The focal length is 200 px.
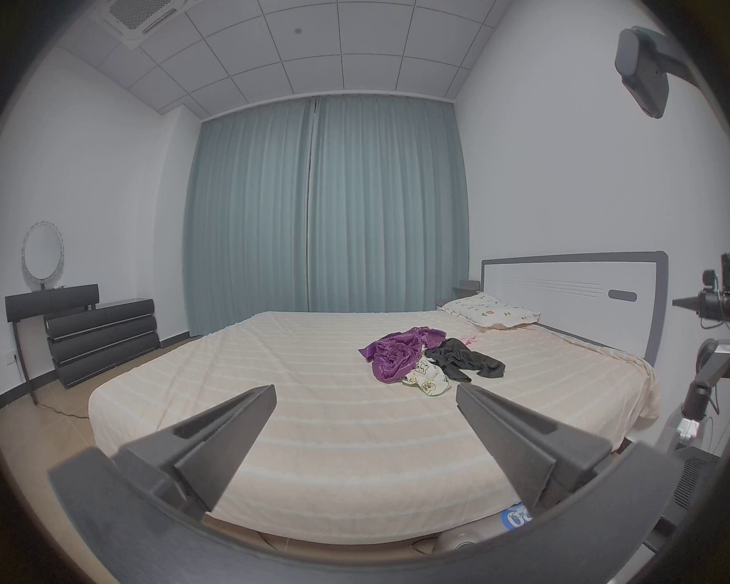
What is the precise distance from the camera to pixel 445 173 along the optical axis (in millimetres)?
1867

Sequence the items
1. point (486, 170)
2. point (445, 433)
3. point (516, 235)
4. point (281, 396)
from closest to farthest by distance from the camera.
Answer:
1. point (445, 433)
2. point (281, 396)
3. point (516, 235)
4. point (486, 170)

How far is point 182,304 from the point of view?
1877mm

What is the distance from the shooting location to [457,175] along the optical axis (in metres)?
1.86

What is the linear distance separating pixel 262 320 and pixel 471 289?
183.5cm

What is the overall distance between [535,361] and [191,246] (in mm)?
3142

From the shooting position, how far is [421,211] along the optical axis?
190.5 cm

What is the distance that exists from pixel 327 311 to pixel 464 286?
1.43m

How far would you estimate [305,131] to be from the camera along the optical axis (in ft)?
5.84

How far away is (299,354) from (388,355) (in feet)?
1.22

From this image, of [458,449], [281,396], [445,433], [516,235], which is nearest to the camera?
[458,449]

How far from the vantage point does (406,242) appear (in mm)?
1935

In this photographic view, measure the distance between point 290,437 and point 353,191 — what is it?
6.625ft

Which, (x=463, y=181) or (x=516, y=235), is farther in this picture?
(x=463, y=181)

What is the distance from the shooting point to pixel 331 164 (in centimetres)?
182.9

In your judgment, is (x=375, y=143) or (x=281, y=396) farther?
(x=375, y=143)

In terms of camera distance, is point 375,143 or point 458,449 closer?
point 458,449

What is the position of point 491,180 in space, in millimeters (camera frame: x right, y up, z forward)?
(1141, 992, 1436)

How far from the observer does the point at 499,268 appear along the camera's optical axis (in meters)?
1.41

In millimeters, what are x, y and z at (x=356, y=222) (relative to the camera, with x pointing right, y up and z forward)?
(-69, 689, 1901)

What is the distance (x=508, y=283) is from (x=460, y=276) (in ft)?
2.36

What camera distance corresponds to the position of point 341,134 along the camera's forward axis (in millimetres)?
1797

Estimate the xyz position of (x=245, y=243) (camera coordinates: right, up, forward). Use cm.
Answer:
(-126.7, 51.7, 190.1)
